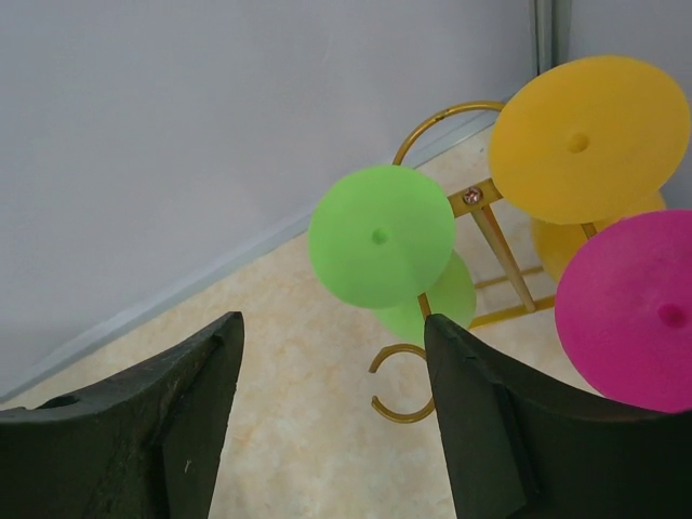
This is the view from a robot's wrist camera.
fingers to the orange disc at pixel x=587, y=141 forward along the gripper's axis (mm):
73
end effector lateral offset to the orange disc at pixel x=587, y=141 (mm; positive means right):
+106
